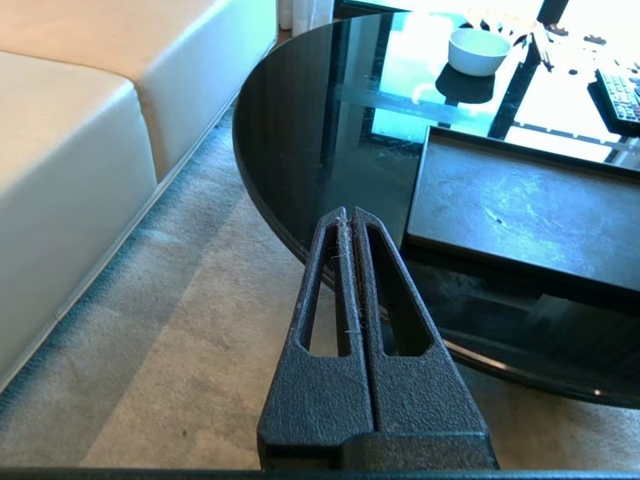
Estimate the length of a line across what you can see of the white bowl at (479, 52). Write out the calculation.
Physical span ≈ 10.2 cm
Edge pixels: (449, 45), (503, 59)
Span in pixels = √((503 − 449)² + (59 − 45)²) = 56 px
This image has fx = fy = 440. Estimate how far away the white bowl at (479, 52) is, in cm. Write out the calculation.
Depth = focal length × physical span / span in pixels = 440 × 10.2 / 56 = 80.1 cm
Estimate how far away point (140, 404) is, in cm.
79.8
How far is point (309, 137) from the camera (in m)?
0.65
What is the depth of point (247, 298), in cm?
98.5
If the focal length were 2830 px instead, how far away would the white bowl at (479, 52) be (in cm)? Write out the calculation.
Depth = focal length × physical span / span in pixels = 2830 × 10.2 / 56 = 515.5 cm
